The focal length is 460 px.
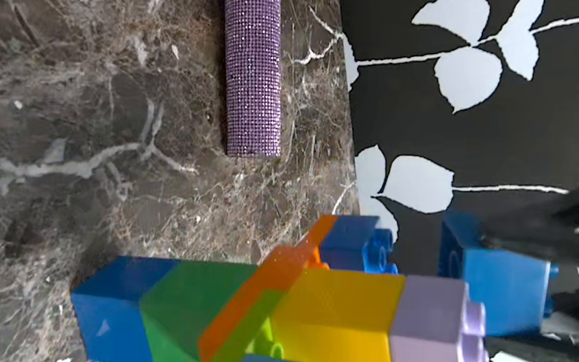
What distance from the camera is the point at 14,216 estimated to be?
0.567 feet

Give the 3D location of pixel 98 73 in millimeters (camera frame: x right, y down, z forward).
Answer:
(-93, -49, 212)

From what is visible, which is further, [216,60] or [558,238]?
[216,60]

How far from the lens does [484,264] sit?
17.1 cm

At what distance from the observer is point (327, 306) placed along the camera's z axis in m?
0.158

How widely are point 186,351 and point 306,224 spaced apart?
0.282 meters

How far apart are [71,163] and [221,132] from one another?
127 millimetres

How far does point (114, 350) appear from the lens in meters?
0.196

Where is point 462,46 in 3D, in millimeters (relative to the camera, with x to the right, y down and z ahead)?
(223, -168, 611)

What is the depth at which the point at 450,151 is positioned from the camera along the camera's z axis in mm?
643

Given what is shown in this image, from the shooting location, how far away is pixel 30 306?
180 mm

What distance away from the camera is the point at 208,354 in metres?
0.156

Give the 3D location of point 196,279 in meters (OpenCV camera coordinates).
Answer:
(-0.040, 0.037, 0.193)

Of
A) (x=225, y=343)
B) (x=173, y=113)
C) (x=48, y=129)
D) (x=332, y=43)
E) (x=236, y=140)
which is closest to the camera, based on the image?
(x=225, y=343)

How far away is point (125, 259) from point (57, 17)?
0.108 m

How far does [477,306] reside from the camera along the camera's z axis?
15.4 cm

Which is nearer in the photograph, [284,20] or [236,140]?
[236,140]

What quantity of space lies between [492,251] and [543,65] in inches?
19.76

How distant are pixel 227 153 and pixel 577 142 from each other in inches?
18.68

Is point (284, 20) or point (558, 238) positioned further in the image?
point (284, 20)

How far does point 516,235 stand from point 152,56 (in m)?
0.192

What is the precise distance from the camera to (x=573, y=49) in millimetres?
567

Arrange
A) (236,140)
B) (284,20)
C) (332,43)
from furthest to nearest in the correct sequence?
(332,43)
(284,20)
(236,140)
